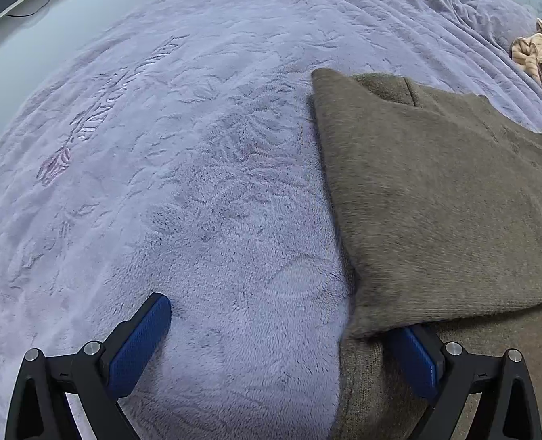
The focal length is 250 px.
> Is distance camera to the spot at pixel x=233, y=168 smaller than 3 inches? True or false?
false
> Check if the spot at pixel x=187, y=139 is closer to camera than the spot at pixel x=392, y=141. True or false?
false
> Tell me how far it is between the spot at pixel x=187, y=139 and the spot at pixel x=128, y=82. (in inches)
5.7 inches
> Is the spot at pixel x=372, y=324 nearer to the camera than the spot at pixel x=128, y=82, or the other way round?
the spot at pixel x=372, y=324
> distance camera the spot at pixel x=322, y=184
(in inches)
5.0 inches
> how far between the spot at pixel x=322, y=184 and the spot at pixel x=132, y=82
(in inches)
8.6 inches
